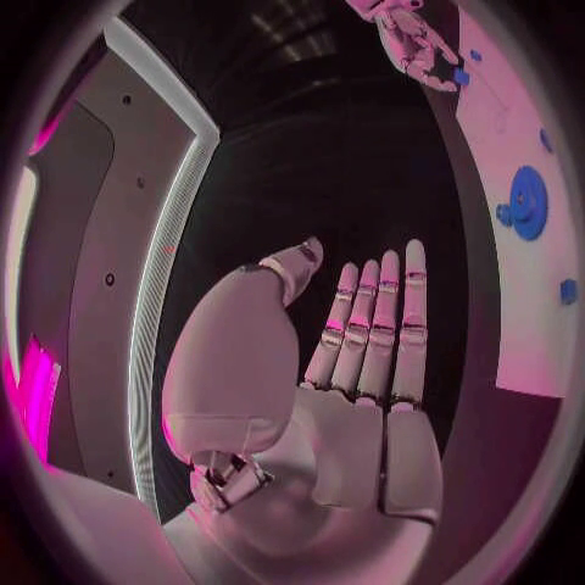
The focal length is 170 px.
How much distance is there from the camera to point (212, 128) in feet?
3.709

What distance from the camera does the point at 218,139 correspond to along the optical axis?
1.214m

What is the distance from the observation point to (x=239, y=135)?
43.84 inches

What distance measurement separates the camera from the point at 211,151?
1175 millimetres

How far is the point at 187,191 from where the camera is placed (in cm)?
105.0

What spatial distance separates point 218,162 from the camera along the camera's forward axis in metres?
1.115

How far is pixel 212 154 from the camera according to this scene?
119.4 cm

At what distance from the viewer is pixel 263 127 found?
100.0 centimetres

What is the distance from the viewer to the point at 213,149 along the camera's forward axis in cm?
119.3
